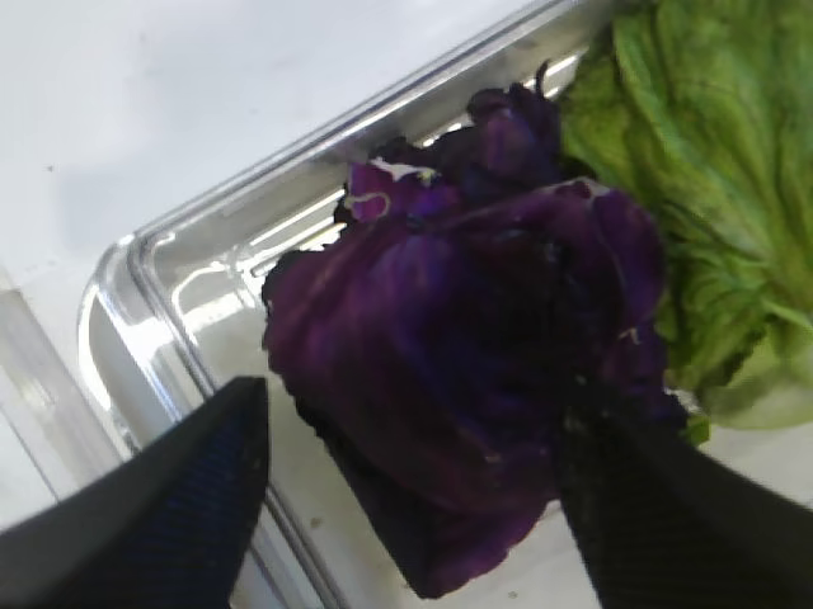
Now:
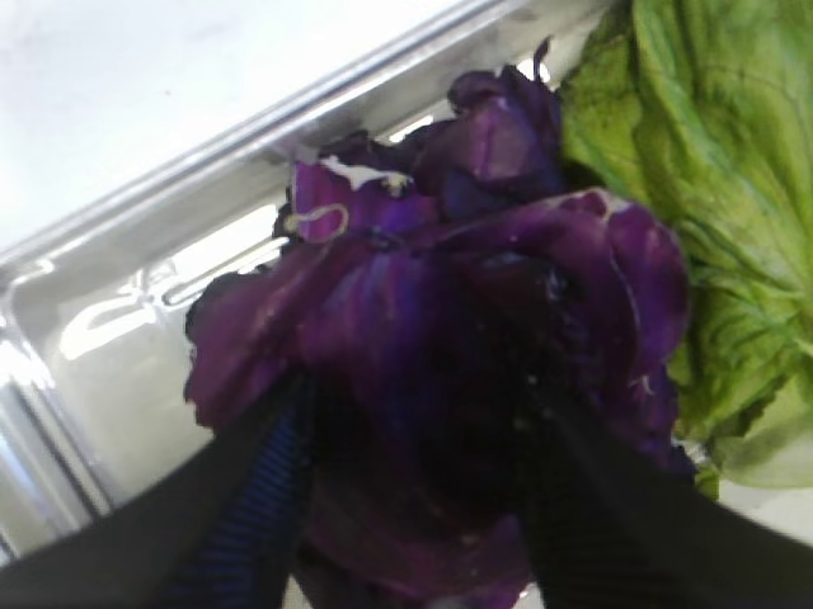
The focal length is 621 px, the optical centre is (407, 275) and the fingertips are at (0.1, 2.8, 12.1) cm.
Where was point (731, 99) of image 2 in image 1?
[696, 105]
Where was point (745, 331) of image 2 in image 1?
[716, 292]
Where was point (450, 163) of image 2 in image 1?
[469, 160]
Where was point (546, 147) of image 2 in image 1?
[547, 147]
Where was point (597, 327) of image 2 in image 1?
[591, 289]
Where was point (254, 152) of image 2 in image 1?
[322, 153]
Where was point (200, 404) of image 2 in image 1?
[272, 350]
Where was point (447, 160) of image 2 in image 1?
[467, 158]
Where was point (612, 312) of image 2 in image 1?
[602, 276]
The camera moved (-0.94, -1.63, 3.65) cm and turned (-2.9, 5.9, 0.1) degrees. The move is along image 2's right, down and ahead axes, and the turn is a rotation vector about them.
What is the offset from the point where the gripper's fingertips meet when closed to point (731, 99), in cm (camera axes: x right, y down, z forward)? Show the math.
In image 1: (696, 105)
Lens distortion: small
With the camera's turn undone = (696, 105) rotated by (2.9, -5.9, -0.1) degrees = (625, 78)
Disparity in x = 625 - 731 = -106 px
Pixels from centre = 625 - 407 = 218 px
Depth = (focal length * move right - pixels from centre * move ahead) / disparity = (621 * (-0.94) - 218 * 3.65) / (-106) = (-583.74 - 795.7) / (-106) = -1379.44 / (-106) = 13.0 cm
Right of the camera = (x - centre x) * depth / focal length = (731 - 407) * 13.0 / 621 = 6.8 cm
Down from the camera = (y - centre y) * depth / focal length = (99 - 275) * 13.0 / 621 = -3.7 cm
From the fingertips = (right, down, depth) - fingertips = (6.8, -3.7, 13.0) - (0.1, 2.8, 12.1) = (6.7, -6.5, 0.9) cm
Would closing now pinch that exact spot? no
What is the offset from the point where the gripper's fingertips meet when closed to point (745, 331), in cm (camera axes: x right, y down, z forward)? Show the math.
In image 1: (716, 292)
Lens distortion: small
With the camera's turn undone = (716, 292) rotated by (2.9, -5.9, -0.1) degrees = (640, 260)
Disparity in x = 640 - 745 = -105 px
Pixels from centre = 640 - 407 = 233 px
Depth = (focal length * move right - pixels from centre * move ahead) / disparity = (621 * (-0.94) - 233 * 3.65) / (-105) = (-583.74 - 850.45) / (-105) = -1434.19 / (-105) = 13.7 cm
Right of the camera = (x - centre x) * depth / focal length = (745 - 407) * 13.7 / 621 = 7.5 cm
Down from the camera = (y - centre y) * depth / focal length = (331 - 275) * 13.7 / 621 = 1.2 cm
From the fingertips = (right, down, depth) - fingertips = (7.5, 1.2, 13.7) - (0.1, 2.8, 12.1) = (7.4, -1.6, 1.6) cm
Would closing now pinch that exact spot? no
